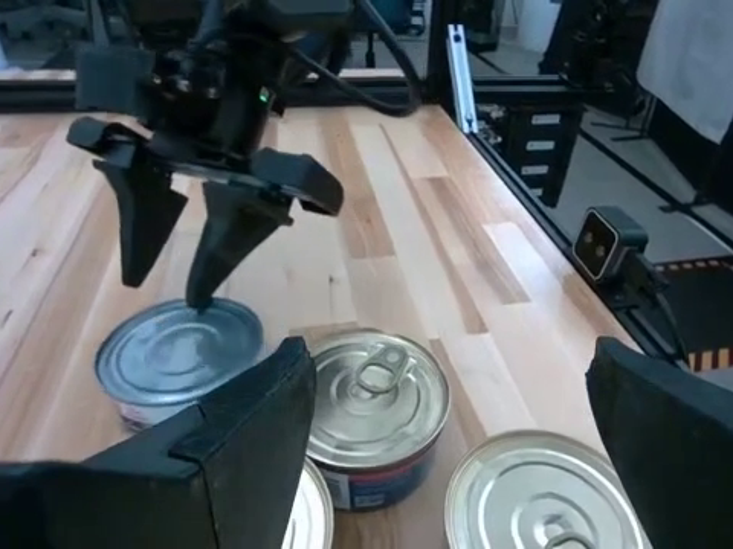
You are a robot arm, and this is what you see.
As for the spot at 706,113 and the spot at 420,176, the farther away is the spot at 706,113.
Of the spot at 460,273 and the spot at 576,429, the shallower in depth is the spot at 576,429.
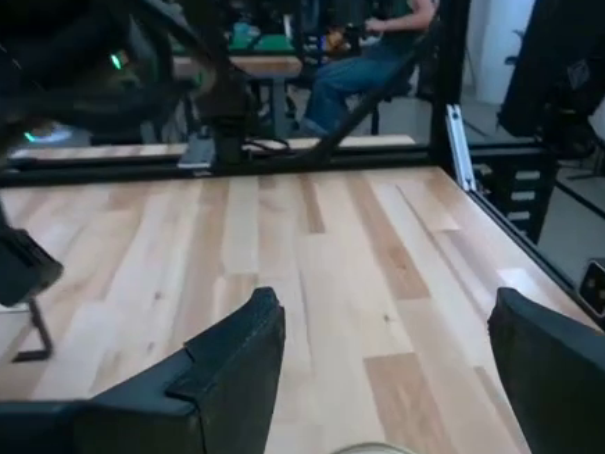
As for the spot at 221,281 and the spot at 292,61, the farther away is the spot at 292,61.
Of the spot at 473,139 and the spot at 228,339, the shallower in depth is the spot at 228,339.
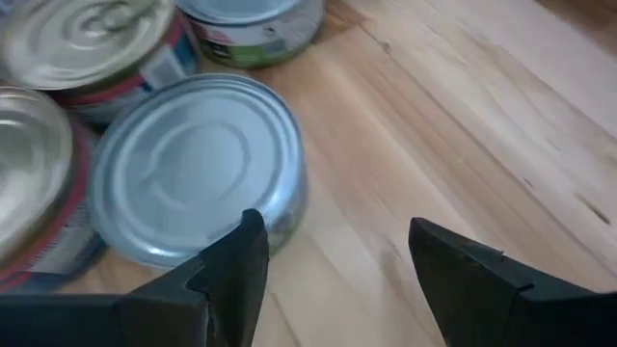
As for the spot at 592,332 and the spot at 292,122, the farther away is the spot at 292,122.
